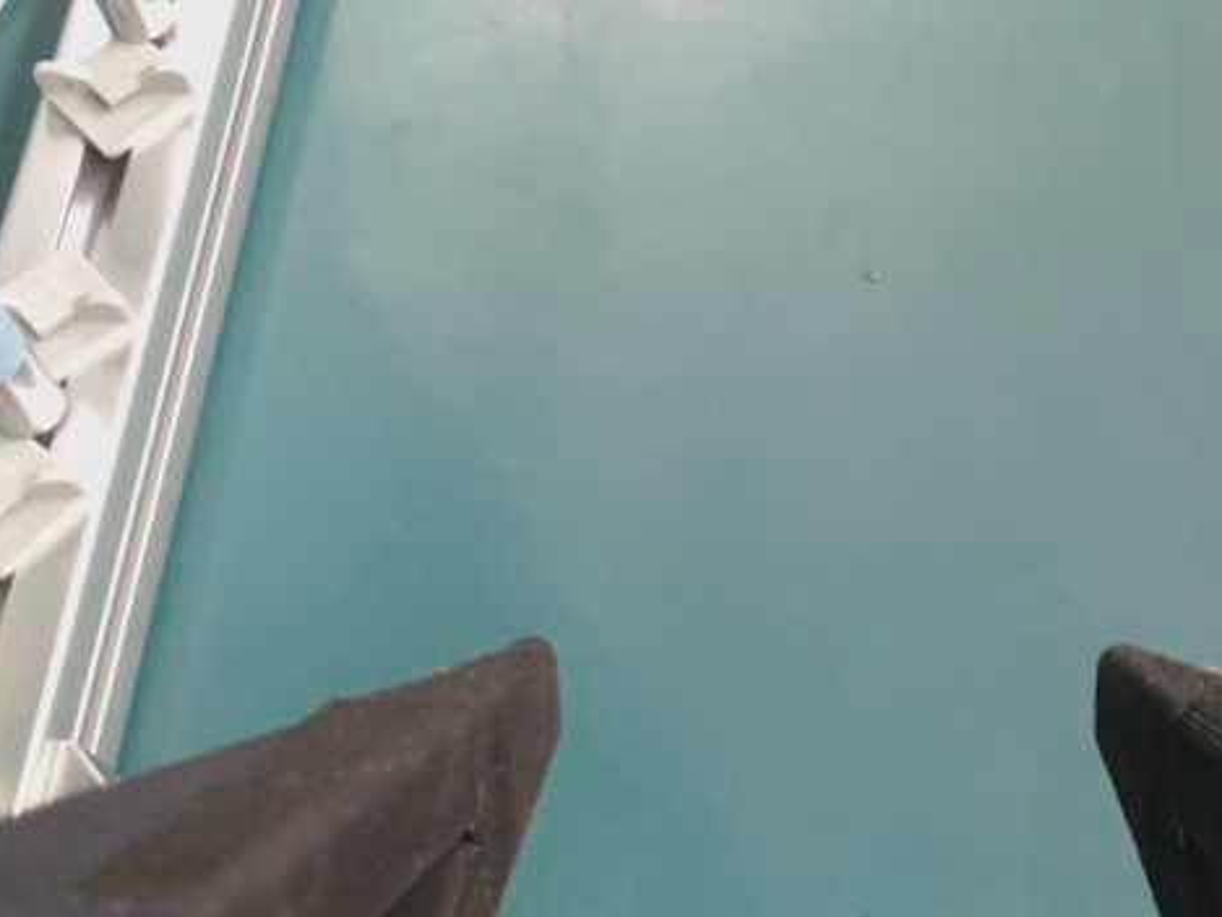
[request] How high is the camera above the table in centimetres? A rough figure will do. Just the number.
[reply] 27
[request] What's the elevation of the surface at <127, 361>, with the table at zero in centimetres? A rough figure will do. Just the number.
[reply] 3
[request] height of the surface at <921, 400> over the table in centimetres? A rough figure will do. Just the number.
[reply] 0
